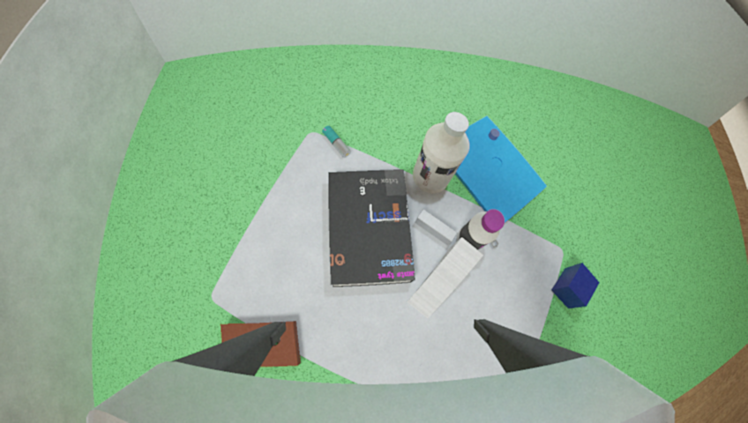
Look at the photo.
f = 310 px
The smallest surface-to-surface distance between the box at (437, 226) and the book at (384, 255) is 1.4 centimetres.
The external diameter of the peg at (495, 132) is 1.9 centimetres.
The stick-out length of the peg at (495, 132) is 1.3 centimetres.
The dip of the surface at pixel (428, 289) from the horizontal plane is 28°.
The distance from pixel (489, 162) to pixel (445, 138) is 18.0 centimetres.
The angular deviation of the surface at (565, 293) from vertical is 0°.
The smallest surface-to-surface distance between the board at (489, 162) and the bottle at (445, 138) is 0.7 centimetres.
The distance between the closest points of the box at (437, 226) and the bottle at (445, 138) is 4.1 centimetres.
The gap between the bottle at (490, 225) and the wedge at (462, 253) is 0.9 centimetres.
